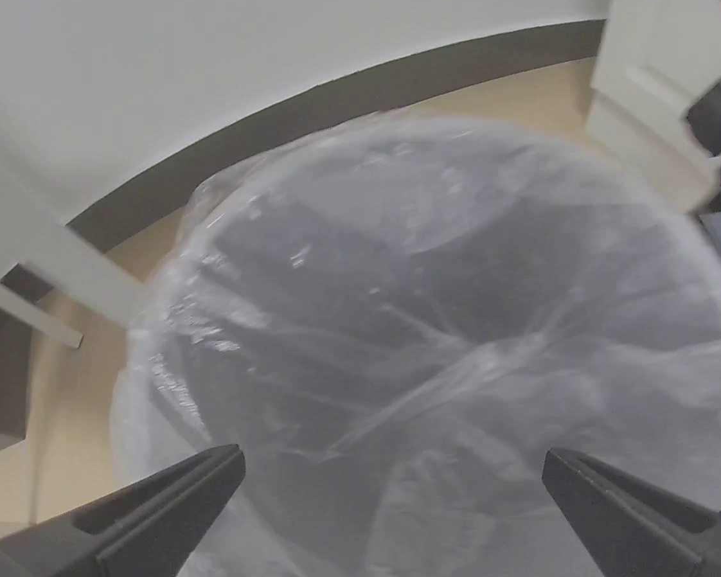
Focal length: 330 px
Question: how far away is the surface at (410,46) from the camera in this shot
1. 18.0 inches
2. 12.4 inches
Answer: 1

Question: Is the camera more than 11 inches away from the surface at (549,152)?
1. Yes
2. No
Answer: 2

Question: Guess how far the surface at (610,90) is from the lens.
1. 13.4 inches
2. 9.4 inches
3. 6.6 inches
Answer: 1

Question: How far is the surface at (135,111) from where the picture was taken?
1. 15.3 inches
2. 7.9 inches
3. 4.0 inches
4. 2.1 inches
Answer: 1

